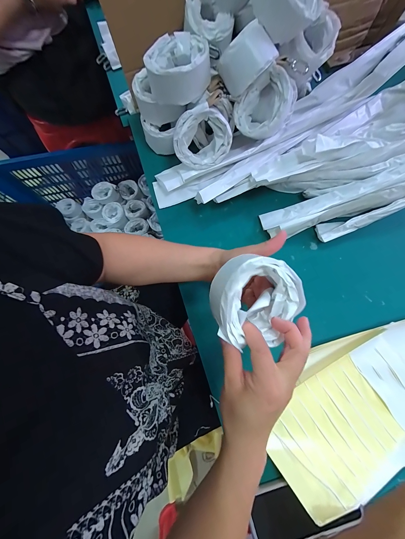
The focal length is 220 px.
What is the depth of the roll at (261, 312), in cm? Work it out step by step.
Opposite edges: (241, 254), (241, 351)
Real size ≈ 11.2 cm
Size in the image = 351 − 254 = 97 px
Depth = focal length × real size ÷ size in the image = 220 × 11.2 ÷ 97 = 25.4 cm
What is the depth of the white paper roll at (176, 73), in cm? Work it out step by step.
Opposite edges: (176, 31), (176, 105)
Real size ≈ 11.5 cm
Size in the image = 105 − 31 = 74 px
Depth = focal length × real size ÷ size in the image = 220 × 11.5 ÷ 74 = 34.2 cm
